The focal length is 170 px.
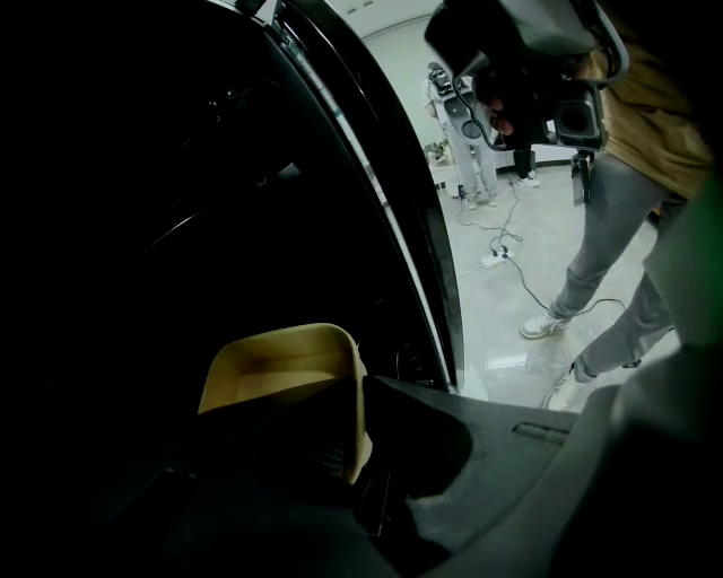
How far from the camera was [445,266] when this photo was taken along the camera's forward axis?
0.217m

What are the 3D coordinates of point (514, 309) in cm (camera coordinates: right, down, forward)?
(78.3, 10.8, 70.5)

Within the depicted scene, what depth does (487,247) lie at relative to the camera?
3.606 feet

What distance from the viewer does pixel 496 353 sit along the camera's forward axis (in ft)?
2.065

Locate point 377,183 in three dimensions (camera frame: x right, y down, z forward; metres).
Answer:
(0.016, -0.107, 0.157)

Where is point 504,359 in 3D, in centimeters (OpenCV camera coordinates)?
(62.4, 31.1, 59.2)

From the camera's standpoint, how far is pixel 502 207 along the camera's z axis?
1.347 meters

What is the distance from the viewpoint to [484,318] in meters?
0.778

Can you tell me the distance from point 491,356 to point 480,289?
0.421 m

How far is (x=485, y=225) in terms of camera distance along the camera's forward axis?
4.217 ft

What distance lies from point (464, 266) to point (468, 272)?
0.072 meters

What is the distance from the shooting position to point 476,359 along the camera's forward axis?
2.185 feet

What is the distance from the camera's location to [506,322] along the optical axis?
694 millimetres

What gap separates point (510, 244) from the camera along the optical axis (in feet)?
3.278

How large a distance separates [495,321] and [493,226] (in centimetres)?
97.4
